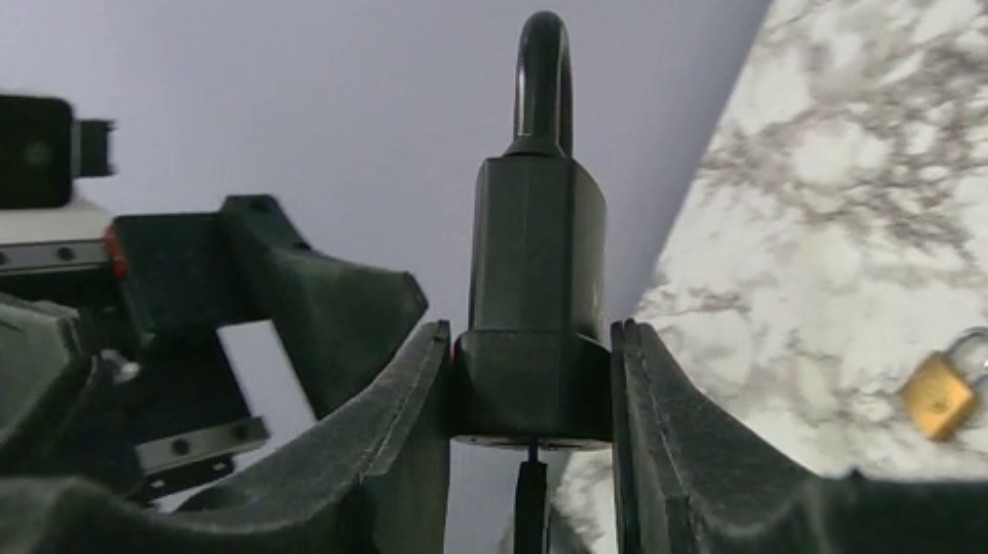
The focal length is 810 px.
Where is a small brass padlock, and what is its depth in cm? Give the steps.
Position in the image: (939, 397)
Endpoints: (929, 357), (976, 397)
Apparent span = √((976 − 929)² + (397 − 357)²) = 62 px
Real span ≈ 3.1 cm
Distance = focal length × real span ÷ apparent span = 810 × 3.1 ÷ 62 = 40.5 cm
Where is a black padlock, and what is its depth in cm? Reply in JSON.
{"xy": [528, 353], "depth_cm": 12.7}
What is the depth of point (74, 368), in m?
0.169
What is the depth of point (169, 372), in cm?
27.1
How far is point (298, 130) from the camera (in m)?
0.711
